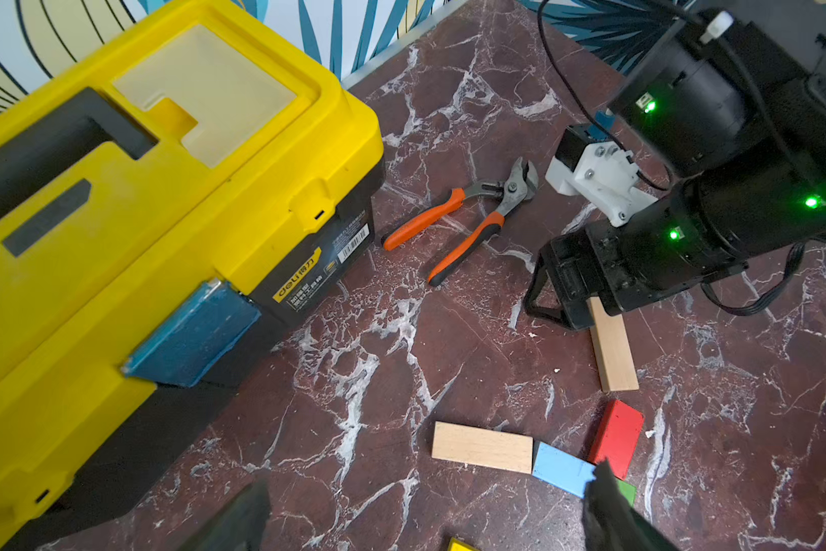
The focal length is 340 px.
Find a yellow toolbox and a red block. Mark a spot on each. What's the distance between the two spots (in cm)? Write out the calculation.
Yellow toolbox: pixel (156, 218), depth ≈ 18.2 cm
Red block: pixel (622, 423), depth ≈ 31.8 cm
Gap across the image ≈ 36.0 cm
Depth gap = 31.8 − 18.2 = 13.6 cm
Total distance = √(gap across the image² + depth gap²) = √(36.0² + 13.6²) = 38.5 cm
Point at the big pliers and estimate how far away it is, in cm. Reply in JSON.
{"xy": [514, 191], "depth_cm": 39.2}
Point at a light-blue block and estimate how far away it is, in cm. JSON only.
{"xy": [561, 470], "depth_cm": 30.3}
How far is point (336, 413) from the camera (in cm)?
32.5
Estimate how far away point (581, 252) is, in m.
0.257
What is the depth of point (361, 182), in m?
0.253
